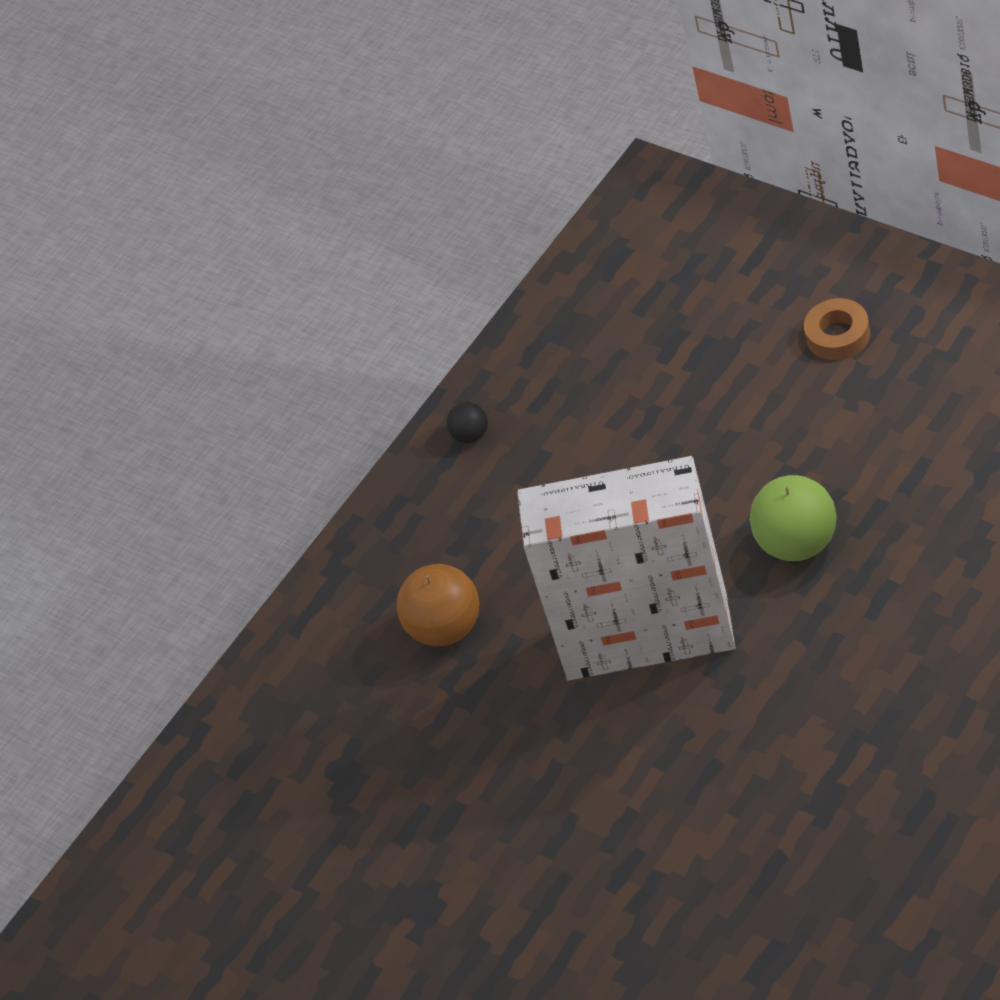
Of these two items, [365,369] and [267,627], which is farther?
[365,369]

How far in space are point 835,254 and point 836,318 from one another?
3.52 inches

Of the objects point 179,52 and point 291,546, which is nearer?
point 291,546

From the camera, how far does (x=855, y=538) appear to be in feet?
9.260

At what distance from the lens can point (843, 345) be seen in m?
2.940

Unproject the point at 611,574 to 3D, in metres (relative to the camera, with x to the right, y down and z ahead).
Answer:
(0.096, 0.064, 2.673)

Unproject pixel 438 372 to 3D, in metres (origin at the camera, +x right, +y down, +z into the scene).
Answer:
(-0.079, -0.163, 3.963)

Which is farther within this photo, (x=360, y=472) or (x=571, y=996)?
(x=360, y=472)

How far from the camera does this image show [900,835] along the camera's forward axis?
8.604ft

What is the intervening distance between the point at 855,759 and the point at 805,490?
0.841 feet

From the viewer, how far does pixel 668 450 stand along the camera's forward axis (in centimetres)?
293.0

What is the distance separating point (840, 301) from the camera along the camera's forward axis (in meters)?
2.975

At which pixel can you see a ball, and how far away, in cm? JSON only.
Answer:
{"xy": [467, 422], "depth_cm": 295.5}

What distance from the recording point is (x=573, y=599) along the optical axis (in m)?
2.696

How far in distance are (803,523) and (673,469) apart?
177mm

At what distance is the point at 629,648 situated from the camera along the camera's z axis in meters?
2.759

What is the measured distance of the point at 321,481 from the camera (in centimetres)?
389.1

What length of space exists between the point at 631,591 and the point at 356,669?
29.9 cm
